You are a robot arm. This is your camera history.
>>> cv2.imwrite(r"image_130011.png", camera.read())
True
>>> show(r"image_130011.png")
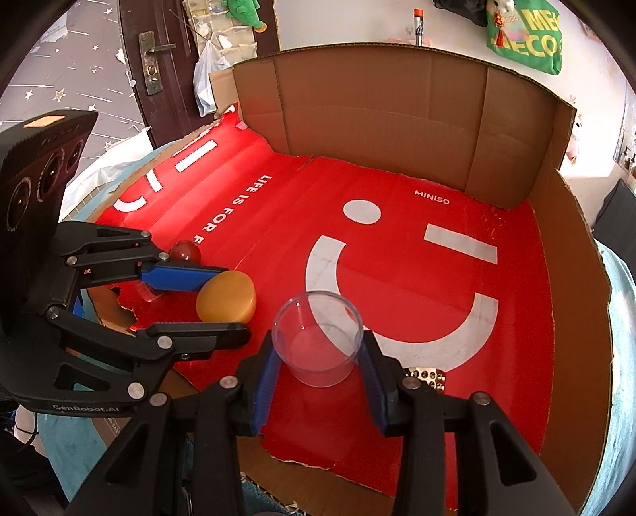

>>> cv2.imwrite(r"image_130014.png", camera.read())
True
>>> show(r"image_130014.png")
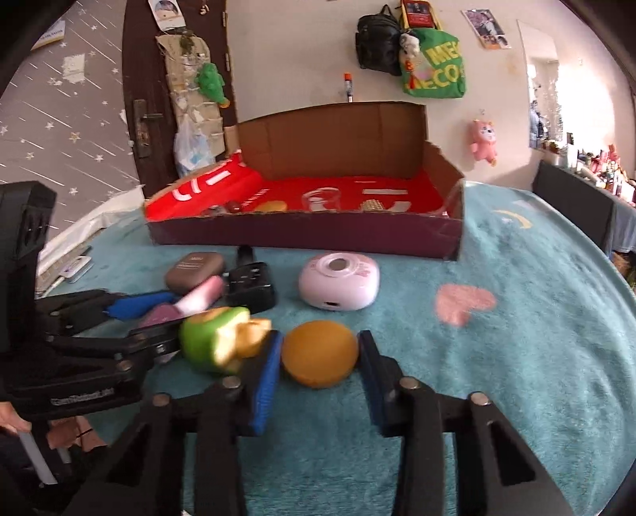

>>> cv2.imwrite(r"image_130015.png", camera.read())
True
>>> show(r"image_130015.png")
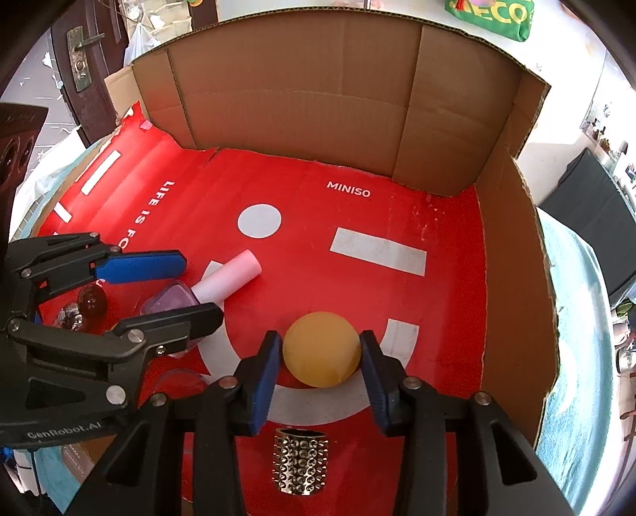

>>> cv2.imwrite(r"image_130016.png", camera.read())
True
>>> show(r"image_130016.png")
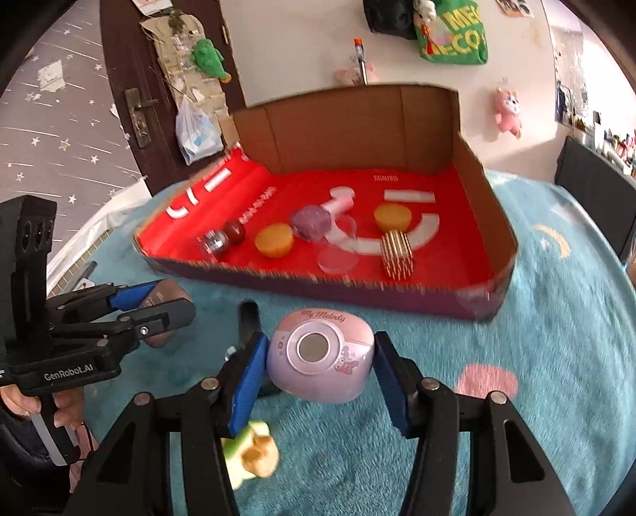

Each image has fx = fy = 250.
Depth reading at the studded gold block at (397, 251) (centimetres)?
17.9
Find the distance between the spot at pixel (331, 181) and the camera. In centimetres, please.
34.0
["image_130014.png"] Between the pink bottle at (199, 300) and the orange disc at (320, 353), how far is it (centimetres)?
10.1
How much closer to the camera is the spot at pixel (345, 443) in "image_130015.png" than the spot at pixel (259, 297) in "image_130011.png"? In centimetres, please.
4.9
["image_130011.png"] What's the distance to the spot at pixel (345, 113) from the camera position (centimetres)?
20.7
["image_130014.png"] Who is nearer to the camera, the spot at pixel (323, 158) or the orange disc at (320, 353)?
orange disc at (320, 353)
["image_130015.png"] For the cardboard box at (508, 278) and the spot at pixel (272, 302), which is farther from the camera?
spot at pixel (272, 302)
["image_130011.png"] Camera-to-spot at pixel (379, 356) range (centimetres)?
9.4
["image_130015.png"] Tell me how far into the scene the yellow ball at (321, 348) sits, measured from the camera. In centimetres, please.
10.8
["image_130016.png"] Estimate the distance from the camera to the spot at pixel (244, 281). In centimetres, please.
19.5
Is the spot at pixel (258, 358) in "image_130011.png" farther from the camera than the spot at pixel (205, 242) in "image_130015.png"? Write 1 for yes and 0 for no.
0
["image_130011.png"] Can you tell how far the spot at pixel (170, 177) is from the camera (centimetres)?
21.3
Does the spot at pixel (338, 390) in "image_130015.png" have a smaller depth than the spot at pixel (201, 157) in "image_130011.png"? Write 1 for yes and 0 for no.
1
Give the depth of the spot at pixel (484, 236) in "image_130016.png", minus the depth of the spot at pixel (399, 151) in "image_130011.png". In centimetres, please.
-5.3
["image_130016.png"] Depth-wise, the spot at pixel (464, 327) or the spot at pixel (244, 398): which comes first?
spot at pixel (244, 398)
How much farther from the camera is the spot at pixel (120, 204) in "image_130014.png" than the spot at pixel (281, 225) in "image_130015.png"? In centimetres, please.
41.9
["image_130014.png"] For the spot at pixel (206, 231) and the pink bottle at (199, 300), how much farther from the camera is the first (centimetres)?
7.6
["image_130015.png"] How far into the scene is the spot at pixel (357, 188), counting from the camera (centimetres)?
18.5
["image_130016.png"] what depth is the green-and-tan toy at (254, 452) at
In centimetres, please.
9.4
